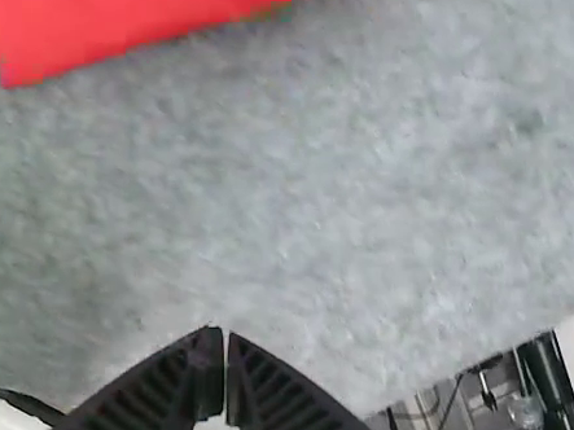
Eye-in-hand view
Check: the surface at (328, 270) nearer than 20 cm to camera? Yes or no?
no
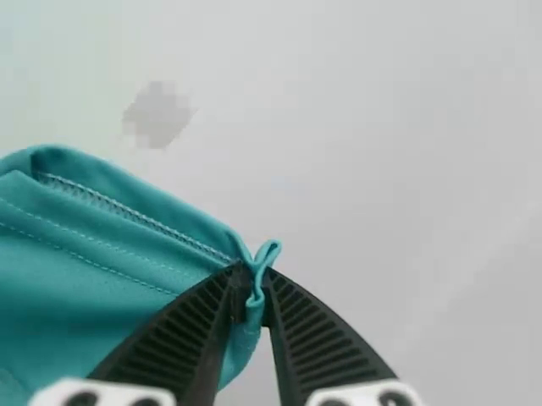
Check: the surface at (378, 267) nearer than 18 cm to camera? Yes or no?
no
